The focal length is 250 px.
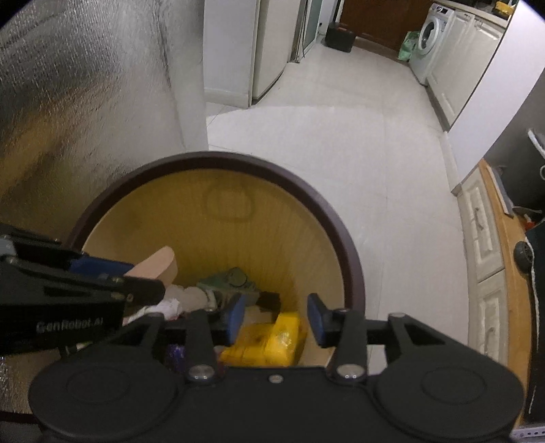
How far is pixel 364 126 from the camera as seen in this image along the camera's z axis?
115.1 cm

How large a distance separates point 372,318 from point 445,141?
1.152 meters

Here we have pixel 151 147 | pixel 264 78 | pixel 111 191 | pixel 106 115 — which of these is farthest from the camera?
pixel 264 78

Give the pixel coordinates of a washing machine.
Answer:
[428,34]

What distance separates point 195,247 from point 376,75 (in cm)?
198.6

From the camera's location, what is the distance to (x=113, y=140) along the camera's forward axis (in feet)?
0.814

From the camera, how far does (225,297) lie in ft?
1.109

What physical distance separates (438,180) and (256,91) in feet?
3.216

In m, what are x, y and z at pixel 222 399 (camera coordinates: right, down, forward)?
(-0.012, 0.036, 0.046)

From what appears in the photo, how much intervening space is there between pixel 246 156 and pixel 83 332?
199mm

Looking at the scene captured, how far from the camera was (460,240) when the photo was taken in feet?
2.883

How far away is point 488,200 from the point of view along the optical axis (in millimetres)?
731

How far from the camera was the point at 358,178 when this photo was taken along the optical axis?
955mm

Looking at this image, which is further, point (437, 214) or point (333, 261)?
point (437, 214)

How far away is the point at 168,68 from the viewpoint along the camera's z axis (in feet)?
0.922

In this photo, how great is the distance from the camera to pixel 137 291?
129 millimetres

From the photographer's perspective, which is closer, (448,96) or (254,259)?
(254,259)

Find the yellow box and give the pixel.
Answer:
(269, 340)

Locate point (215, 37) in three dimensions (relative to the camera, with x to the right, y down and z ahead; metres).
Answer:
(-0.265, -0.833, 0.799)
